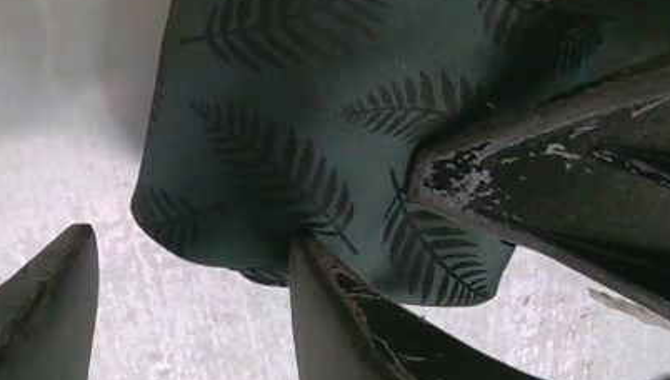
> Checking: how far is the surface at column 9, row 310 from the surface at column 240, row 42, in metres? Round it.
about 0.06 m
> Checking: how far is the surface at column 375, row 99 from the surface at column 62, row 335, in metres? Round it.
about 0.07 m
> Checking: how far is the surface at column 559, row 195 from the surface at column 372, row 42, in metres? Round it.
about 0.04 m
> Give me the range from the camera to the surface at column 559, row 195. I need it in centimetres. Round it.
about 14 cm
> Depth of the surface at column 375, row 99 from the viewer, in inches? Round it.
about 5 in
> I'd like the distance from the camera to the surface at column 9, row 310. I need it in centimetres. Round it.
about 9 cm
